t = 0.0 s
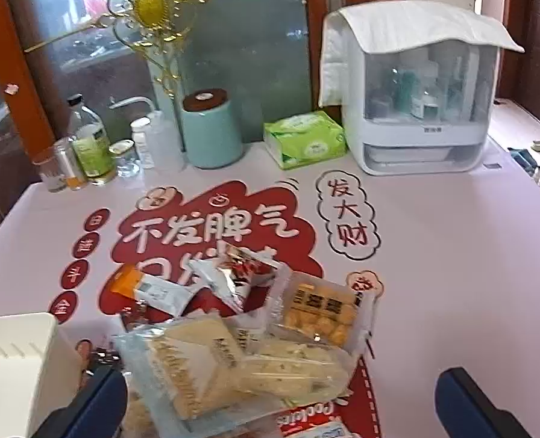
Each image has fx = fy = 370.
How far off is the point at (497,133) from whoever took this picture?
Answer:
The camera is 217.4 centimetres from the point at (497,133).
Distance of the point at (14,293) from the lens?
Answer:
Estimated at 52.0 centimetres.
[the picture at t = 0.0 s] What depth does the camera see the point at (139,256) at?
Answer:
55.2 centimetres or so.
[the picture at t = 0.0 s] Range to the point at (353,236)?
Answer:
It's about 53.2 centimetres away.
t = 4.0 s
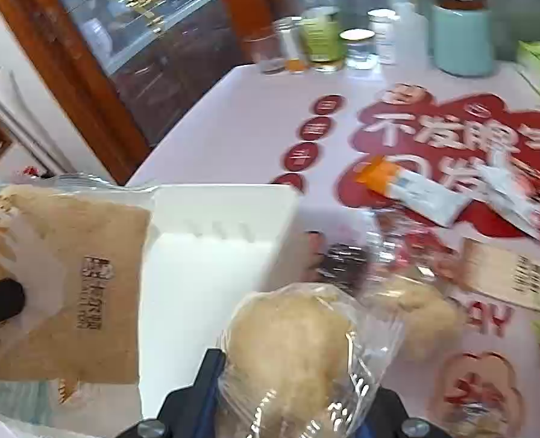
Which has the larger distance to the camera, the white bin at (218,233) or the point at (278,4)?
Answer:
The point at (278,4), it's more distant.
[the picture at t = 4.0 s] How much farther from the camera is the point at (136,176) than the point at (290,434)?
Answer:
Close to 54.3 centimetres.
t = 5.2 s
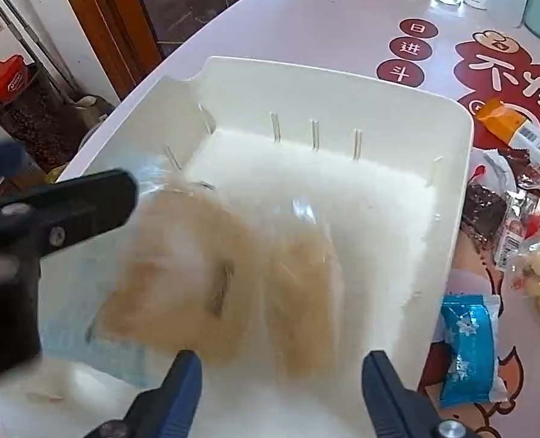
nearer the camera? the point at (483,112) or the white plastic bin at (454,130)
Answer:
Should be the white plastic bin at (454,130).
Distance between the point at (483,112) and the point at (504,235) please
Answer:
It's about 14.1 centimetres.
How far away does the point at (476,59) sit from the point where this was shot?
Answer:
It's roughly 39.9 centimetres from the lens.
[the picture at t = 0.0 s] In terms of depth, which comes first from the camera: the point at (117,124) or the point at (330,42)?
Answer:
The point at (330,42).
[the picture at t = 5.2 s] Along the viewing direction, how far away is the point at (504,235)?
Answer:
The point at (504,235) sits about 26.0 centimetres away.
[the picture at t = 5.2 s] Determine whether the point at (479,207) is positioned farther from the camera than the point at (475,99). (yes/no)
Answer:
No
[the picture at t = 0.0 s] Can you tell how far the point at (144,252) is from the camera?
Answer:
About 55.6 centimetres.
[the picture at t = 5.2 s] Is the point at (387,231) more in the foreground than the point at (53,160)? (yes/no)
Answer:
Yes
